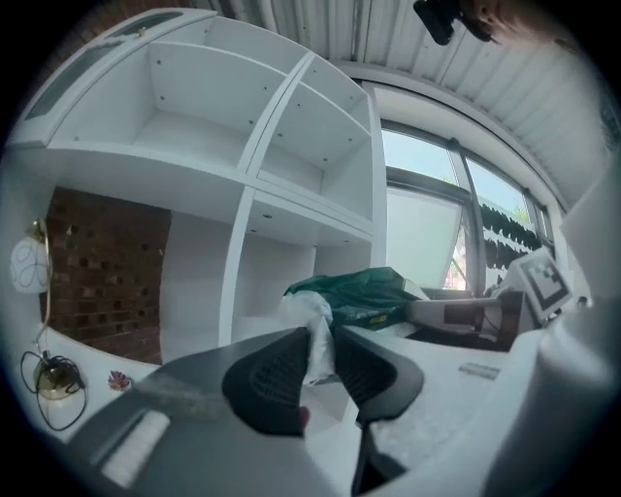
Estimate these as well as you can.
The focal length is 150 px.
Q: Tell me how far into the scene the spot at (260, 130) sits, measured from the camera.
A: 0.181 m.
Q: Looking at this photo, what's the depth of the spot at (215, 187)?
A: 0.179 m.
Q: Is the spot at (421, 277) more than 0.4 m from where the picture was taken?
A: Yes.
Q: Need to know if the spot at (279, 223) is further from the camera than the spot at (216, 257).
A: No.
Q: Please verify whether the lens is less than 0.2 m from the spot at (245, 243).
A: No.
